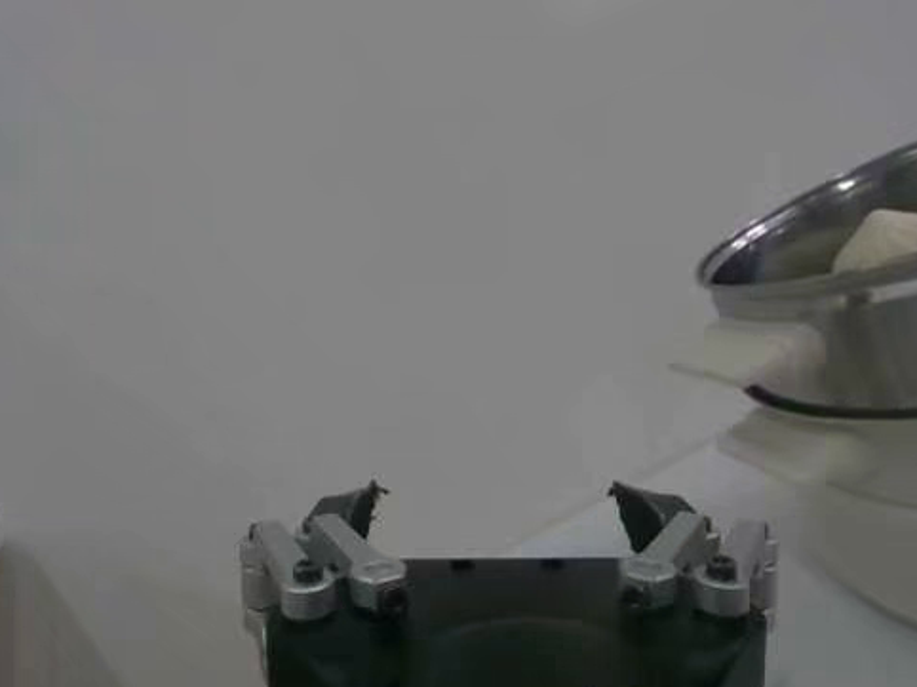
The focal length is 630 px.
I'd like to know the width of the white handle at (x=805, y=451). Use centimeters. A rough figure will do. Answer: Somewhere near 3 cm.
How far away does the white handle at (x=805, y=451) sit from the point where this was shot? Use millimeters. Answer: Roughly 312 mm from the viewpoint.
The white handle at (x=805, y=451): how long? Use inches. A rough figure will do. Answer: around 3 in
